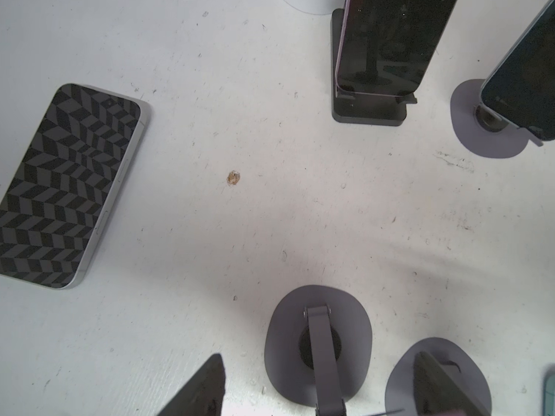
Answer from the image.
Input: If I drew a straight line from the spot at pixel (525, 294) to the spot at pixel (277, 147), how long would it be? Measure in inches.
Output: 9.9 in
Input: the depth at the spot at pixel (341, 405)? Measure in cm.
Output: 14.2 cm
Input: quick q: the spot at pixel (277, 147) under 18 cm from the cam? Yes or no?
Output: no
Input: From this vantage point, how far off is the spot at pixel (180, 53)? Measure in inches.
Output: 10.2 in
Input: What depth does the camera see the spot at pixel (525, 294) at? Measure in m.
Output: 0.188 m
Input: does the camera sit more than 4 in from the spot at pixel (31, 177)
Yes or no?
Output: yes
